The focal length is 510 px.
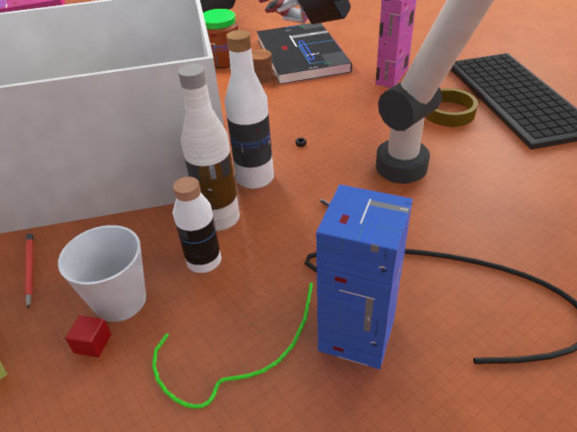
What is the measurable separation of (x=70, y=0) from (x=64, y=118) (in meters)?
1.00

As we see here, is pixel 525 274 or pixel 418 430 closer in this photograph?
pixel 418 430

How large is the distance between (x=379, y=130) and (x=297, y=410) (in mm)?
528

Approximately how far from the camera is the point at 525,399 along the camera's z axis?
1.708 feet

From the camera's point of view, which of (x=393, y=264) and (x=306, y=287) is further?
(x=306, y=287)

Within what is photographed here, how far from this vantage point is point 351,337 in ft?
1.75

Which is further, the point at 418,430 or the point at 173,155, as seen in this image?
the point at 173,155

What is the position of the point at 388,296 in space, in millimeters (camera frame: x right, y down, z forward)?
(91, 74, 467)

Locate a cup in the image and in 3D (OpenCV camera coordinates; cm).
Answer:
(102, 263), at (-23.1, 5.9, 63.4)

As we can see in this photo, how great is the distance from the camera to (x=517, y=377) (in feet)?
1.77

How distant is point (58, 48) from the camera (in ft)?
2.73

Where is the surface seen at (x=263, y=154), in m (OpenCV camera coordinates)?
(-0.037, -0.091, 0.754)

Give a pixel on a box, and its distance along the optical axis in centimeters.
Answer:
(360, 272), 45.9 centimeters

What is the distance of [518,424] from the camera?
50.2 centimetres

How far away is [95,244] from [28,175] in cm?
16.3

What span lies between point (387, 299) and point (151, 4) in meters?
0.63

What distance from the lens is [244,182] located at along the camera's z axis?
0.79 meters

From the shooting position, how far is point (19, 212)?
725 mm

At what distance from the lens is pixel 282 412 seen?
52.2cm
